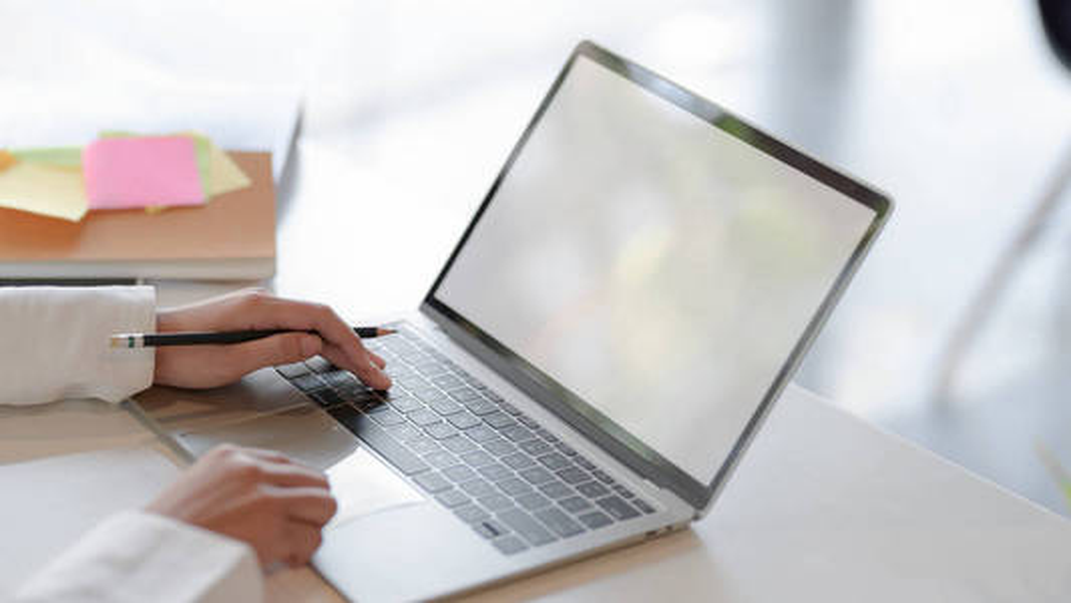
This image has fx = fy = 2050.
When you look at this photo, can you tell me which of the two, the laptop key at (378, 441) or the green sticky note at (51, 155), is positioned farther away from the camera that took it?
The green sticky note is deeper.
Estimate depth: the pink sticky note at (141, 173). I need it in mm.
I'd say 1435 millimeters.
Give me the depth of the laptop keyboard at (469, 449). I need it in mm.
Roughly 1152 millimeters from the viewpoint.
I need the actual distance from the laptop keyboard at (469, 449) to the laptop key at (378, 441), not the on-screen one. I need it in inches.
The distance is about 2.0 inches.
